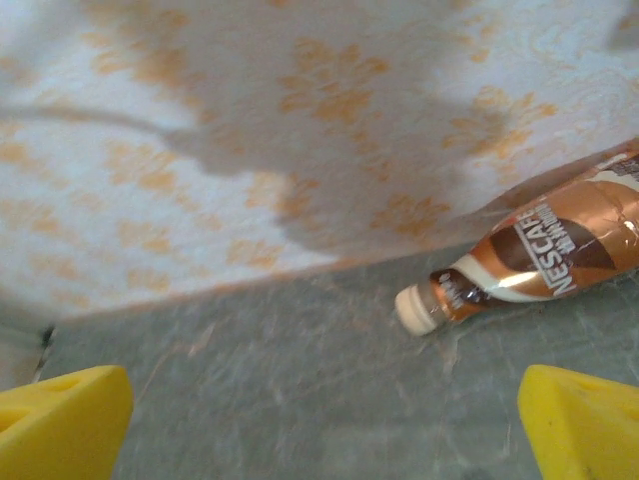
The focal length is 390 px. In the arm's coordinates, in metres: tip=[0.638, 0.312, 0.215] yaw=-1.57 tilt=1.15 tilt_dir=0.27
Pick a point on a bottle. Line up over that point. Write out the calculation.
Bottle: at (571, 239)
Spot straight below the gripper: (484, 460)
Error right in the image ~ 0.077 m
Error up in the image ~ 0.092 m
Image right, in the arm's axes = (cos(yaw), sin(yaw)) = (cos(-1.57), sin(-1.57)) = (0.001, -1.000)
Image up, in the arm's axes = (-sin(yaw), cos(yaw)) = (1.000, 0.001)
Move = error right * image right + error up * image up = 0.077 * (0.001, -1.000) + 0.092 * (1.000, 0.001) = (0.092, -0.077) m
Target = tip + move = (0.638, 0.312) + (0.092, -0.077) = (0.730, 0.235) m
Distance to move = sqrt(0.092**2 + (-0.077)**2) = 0.120 m
Lined up to begin with (within 0.02 m)? 0.120 >= 0.02, so no
